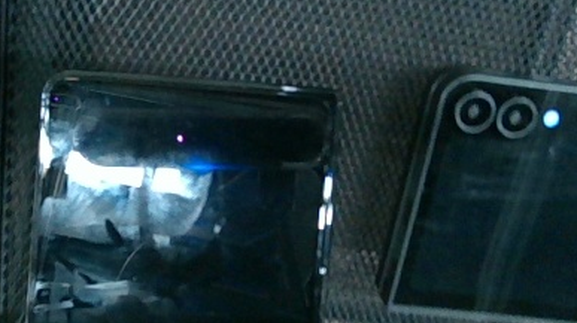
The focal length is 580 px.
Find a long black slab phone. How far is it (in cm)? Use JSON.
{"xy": [179, 259], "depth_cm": 13.9}
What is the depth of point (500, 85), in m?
0.169
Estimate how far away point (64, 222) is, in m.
0.140
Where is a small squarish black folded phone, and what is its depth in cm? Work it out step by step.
Position in the image: (522, 207)
Edges: (489, 320), (554, 84)
Apparent size = sqrt((554 - 489)^2 + (320 - 84)^2) = 245 px
True size ≈ 8.1 cm
Distance from the camera = focal length * true size / apparent size = 580 * 8.1 / 245 = 19.2 cm
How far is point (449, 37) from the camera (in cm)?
30.4
